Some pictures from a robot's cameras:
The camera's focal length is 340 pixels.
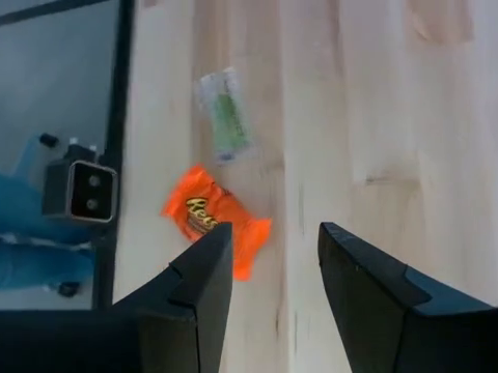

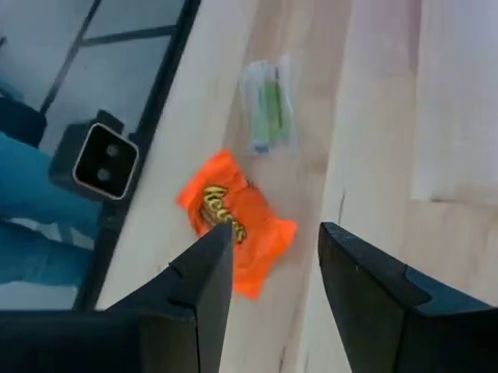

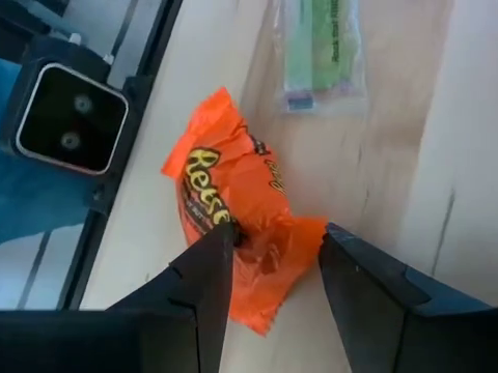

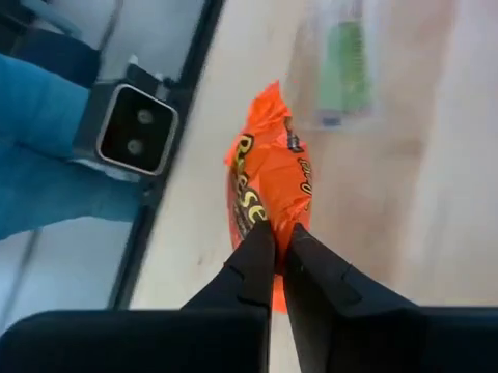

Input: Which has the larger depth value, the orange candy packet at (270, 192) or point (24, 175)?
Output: point (24, 175)
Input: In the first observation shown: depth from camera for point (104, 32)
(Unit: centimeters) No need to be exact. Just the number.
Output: 152
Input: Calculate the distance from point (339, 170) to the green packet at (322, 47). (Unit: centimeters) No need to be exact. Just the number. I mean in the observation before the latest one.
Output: 5
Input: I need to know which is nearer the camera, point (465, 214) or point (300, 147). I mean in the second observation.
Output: point (465, 214)
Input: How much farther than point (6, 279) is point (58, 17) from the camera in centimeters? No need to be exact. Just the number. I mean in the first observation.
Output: 87
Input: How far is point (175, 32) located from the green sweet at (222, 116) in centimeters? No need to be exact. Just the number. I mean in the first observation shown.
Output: 10
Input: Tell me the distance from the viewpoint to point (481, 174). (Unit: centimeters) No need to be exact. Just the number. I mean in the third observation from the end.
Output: 17
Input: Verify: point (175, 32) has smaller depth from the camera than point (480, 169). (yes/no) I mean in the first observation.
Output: No.
